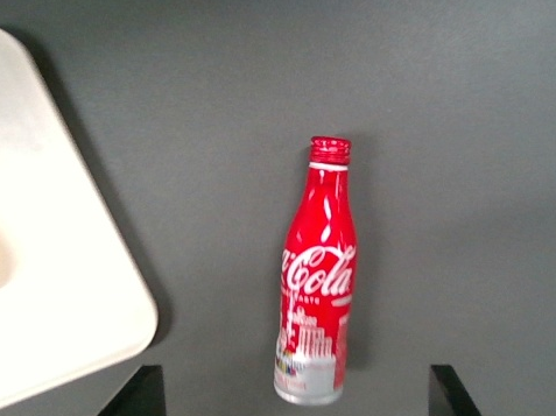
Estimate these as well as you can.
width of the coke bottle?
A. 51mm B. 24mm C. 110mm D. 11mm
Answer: A
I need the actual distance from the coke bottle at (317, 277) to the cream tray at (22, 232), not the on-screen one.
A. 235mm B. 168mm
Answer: A
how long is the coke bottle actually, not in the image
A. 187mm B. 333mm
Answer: A
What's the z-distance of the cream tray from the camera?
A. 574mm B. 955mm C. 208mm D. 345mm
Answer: D
